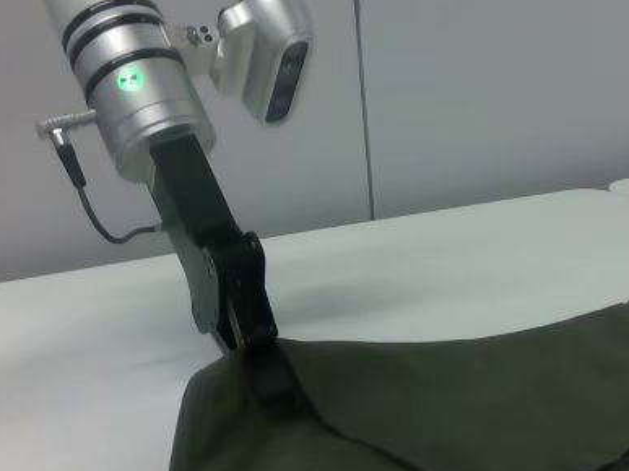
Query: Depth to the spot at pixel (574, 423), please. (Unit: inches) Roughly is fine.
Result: 18 in
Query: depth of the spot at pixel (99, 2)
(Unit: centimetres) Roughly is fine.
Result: 54 cm
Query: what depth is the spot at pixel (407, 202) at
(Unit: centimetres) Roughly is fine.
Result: 93 cm
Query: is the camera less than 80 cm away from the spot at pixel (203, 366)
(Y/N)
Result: Y
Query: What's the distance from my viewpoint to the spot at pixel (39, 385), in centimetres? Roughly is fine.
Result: 58 cm
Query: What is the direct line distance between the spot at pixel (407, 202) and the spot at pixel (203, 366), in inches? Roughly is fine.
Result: 16 in
